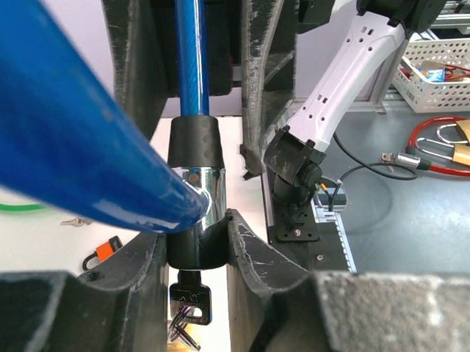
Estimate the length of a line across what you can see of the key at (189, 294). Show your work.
Physical size ≈ 1.8 cm
Edges: (189, 271), (191, 323)
Apparent size = √((191 - 189)² + (323 - 271)²) = 52 px
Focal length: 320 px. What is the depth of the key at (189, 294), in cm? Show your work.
Distance = focal length · physical size / apparent size = 320 · 1.8 / 52 = 11.1 cm
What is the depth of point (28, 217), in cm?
60.0
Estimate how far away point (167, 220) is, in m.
0.085
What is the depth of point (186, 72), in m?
0.129
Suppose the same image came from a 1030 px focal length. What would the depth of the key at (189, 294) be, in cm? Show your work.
Distance = focal length · physical size / apparent size = 1030 · 1.8 / 52 = 35.7 cm
